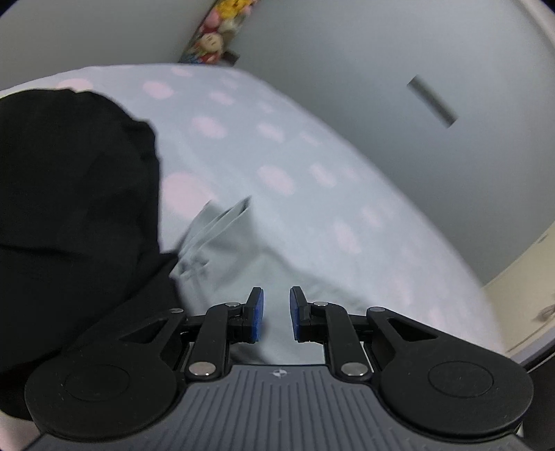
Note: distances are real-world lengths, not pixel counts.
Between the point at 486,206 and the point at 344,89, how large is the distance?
4.661 feet

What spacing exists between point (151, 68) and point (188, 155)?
359mm

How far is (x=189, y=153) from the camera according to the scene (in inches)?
13.12

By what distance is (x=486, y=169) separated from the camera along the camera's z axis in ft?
4.713

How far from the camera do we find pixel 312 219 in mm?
405

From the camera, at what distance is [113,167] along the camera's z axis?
0.623 feet

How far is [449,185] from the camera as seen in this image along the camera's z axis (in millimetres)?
1585

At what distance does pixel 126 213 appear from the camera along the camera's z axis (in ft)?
0.587

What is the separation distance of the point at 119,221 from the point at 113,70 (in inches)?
17.04

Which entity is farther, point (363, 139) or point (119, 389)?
point (363, 139)

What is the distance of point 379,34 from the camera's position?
1.248m

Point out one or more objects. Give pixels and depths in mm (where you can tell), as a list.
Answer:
- cream cabinet [520,295]
- black garment [69,208]: 135 mm

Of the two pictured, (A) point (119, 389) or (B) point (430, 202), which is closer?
(A) point (119, 389)

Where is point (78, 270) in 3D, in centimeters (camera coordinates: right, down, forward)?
(-11.4, 2.3, 11.5)

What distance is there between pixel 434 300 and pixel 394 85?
1.482m

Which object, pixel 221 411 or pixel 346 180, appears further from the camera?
pixel 346 180

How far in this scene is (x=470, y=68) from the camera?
45.01 inches

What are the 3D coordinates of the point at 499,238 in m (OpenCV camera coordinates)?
(1.919, 0.073, 1.639)
